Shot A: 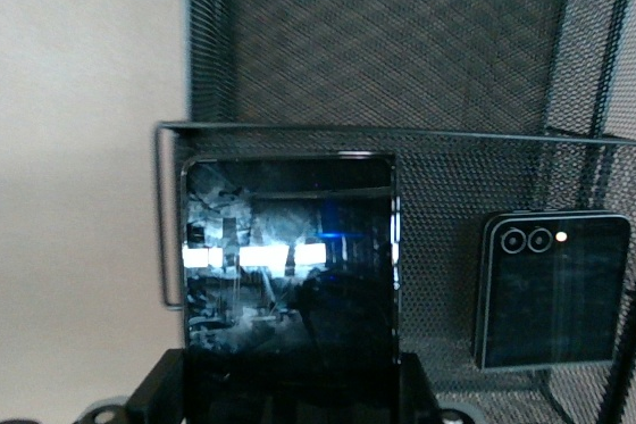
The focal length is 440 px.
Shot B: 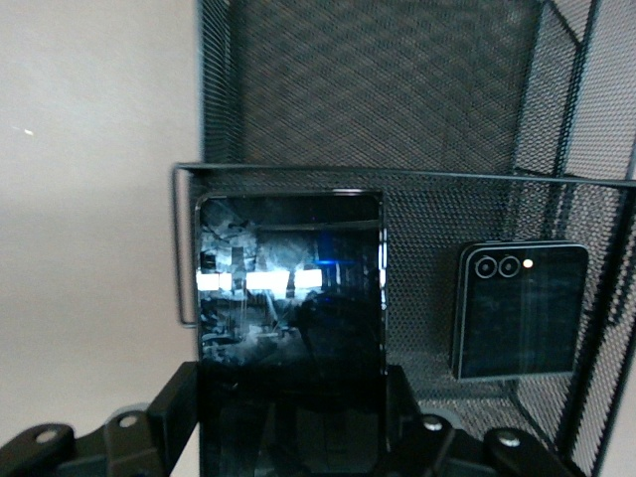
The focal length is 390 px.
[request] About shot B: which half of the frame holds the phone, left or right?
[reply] right
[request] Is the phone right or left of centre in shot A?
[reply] right
